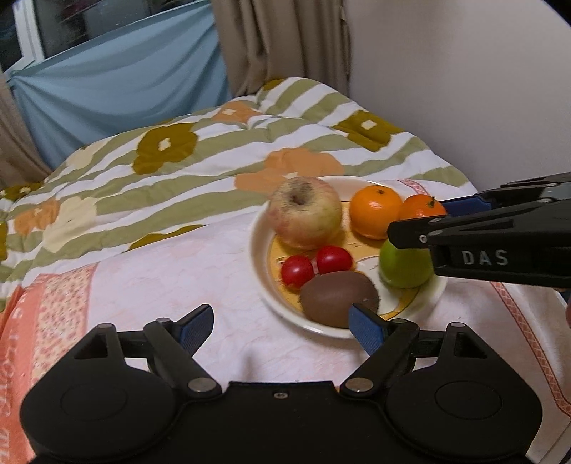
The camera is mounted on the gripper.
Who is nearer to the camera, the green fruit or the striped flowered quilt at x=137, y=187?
the green fruit
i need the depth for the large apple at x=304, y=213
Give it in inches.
9.1 in
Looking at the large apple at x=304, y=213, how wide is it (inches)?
2.7 in
